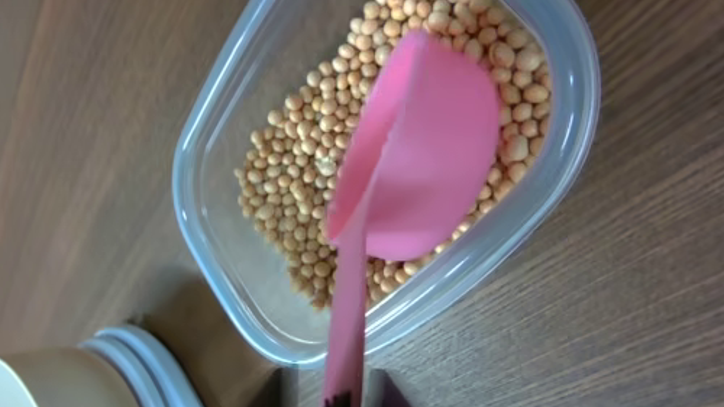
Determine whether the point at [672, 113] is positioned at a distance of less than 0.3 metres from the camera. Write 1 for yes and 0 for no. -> 1
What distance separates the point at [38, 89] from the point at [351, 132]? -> 0.386 metres
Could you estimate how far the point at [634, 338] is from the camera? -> 0.178 metres
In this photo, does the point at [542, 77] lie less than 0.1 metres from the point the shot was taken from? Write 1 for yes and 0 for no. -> 0
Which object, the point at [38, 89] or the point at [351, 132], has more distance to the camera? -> the point at [38, 89]
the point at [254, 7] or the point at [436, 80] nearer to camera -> the point at [436, 80]
